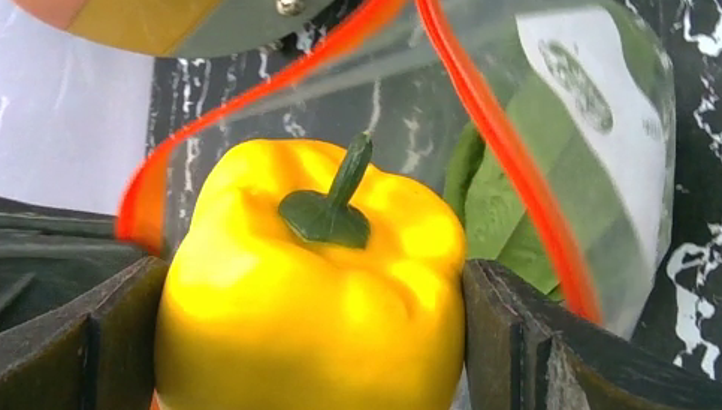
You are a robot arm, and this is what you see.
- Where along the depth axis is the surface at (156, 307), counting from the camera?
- 5.5 in
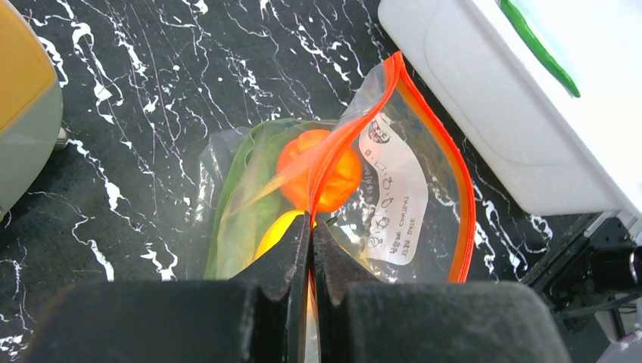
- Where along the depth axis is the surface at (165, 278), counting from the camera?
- 12.2 in
